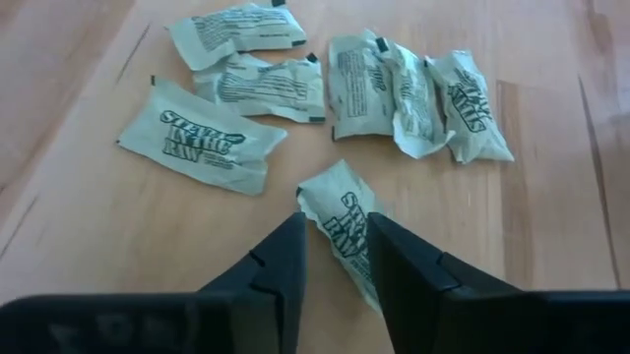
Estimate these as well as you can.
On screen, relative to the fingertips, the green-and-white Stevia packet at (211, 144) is higher.
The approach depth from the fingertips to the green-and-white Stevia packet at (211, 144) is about 0.6 inches.
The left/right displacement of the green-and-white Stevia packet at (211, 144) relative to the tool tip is 1.9 inches left.
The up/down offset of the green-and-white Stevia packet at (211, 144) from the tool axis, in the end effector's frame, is 1.0 inches up.
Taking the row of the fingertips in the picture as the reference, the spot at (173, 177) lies above it.
